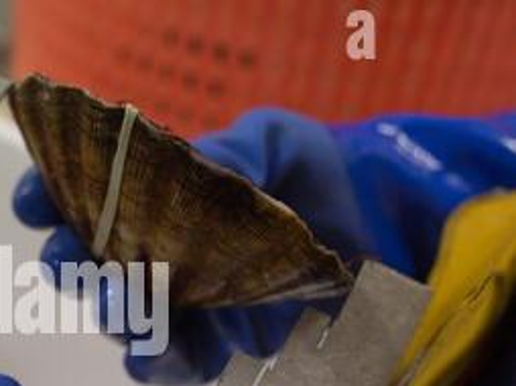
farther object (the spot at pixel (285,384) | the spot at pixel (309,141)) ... The spot at pixel (309,141).
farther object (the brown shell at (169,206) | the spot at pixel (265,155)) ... The spot at pixel (265,155).
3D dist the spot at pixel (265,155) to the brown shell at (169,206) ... 8.2 inches.
